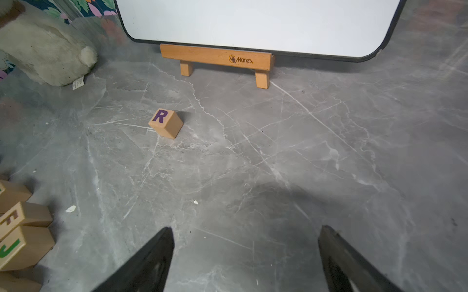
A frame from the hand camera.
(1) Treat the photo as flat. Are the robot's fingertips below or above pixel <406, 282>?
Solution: In the photo, the robot's fingertips are above pixel <406, 282>.
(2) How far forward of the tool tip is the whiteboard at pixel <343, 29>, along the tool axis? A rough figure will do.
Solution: 6 inches.
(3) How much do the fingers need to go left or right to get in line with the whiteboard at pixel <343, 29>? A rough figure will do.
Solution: Right 5 inches.
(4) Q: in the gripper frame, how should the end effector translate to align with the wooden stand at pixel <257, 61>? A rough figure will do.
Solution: Right 1 inch, then up 3 inches.
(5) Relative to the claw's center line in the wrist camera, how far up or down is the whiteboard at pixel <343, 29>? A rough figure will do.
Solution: Up 4 inches.
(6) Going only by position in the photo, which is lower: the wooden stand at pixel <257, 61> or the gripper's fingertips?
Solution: The gripper's fingertips are lower in the photo.
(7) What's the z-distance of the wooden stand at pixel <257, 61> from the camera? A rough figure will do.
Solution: 9 inches.
